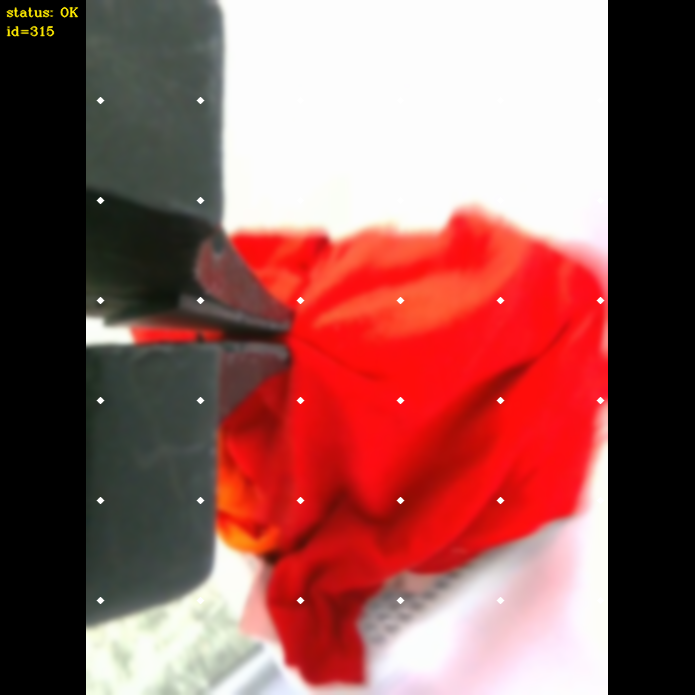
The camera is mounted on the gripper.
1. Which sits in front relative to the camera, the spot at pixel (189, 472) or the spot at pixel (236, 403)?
the spot at pixel (189, 472)
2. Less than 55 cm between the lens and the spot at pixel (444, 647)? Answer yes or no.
yes
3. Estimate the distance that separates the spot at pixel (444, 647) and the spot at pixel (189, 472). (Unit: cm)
about 27.4 cm
